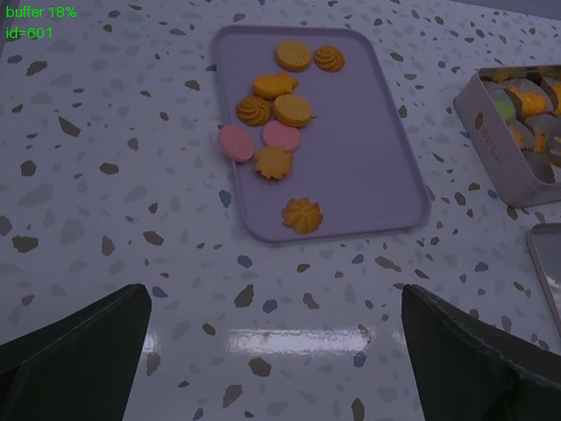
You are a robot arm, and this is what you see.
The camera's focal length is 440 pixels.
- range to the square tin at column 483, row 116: 22 inches.
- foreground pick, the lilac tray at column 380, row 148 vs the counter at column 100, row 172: The counter.
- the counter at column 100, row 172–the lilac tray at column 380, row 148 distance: 13 inches.
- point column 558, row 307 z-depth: 19 inches.
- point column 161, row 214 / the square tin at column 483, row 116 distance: 16 inches.
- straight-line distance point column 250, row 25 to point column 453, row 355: 22 inches.
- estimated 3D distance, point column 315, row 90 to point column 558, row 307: 15 inches.
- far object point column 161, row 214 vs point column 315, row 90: Point column 315, row 90.
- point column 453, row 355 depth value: 4 inches.
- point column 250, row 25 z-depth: 23 inches.
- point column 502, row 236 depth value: 20 inches.
